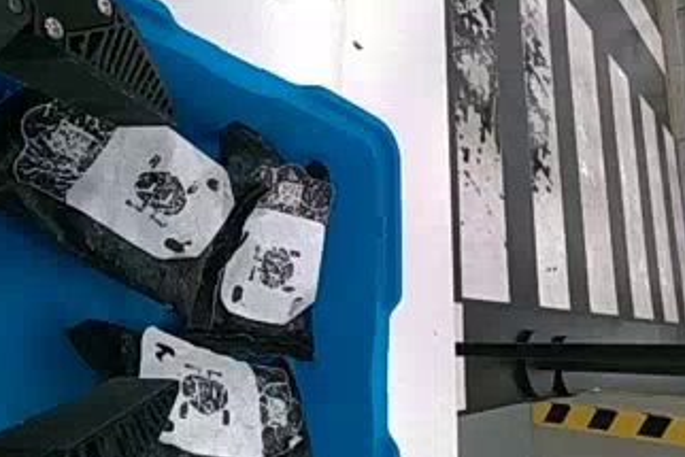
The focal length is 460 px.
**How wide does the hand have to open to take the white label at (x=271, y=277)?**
55 mm.

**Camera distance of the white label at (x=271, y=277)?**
279 mm.

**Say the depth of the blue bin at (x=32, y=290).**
216 mm.

